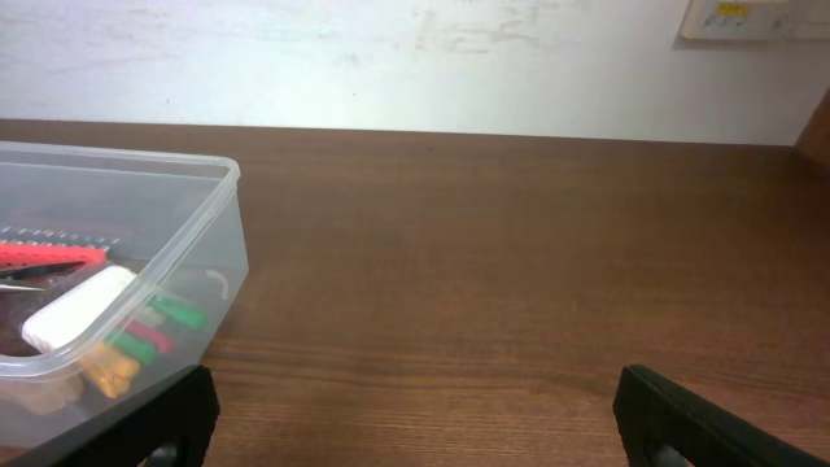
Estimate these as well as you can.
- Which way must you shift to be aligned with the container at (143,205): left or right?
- left
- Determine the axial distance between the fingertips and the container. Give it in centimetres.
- about 24.0 cm
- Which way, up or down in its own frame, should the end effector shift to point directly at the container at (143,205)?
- down
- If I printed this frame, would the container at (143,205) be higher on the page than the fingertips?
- yes
